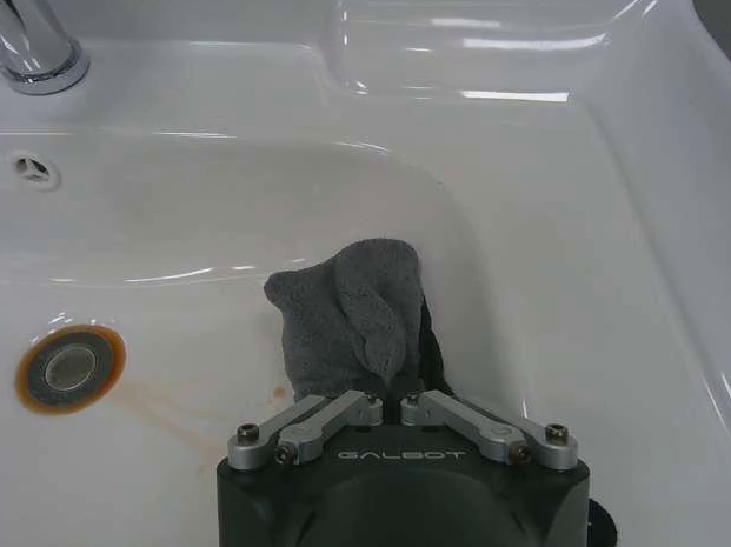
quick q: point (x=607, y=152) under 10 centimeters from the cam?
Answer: no
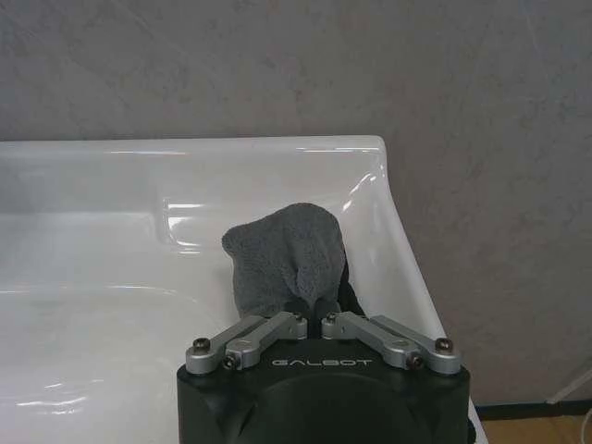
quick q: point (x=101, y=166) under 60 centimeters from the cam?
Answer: yes
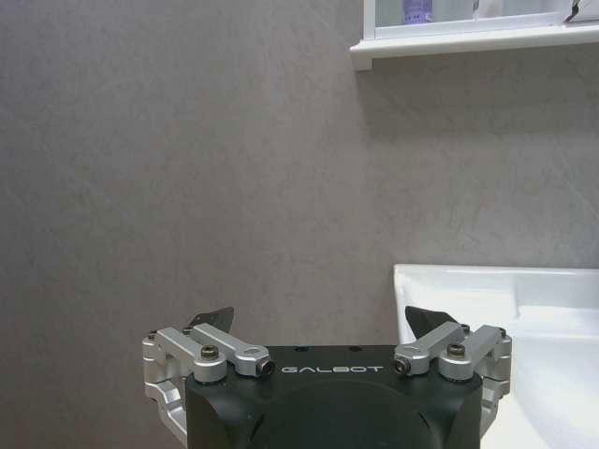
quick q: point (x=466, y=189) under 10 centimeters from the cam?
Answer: no
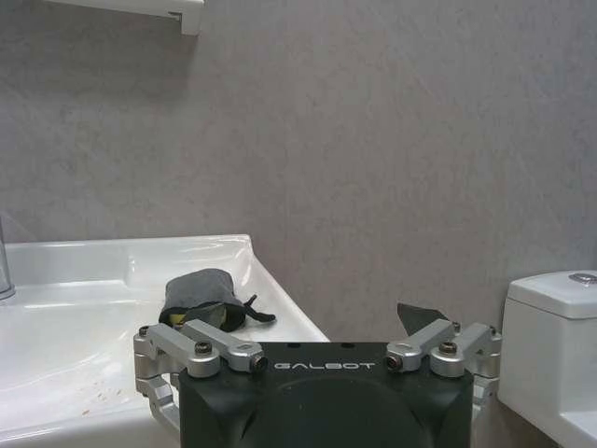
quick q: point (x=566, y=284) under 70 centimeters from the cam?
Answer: no
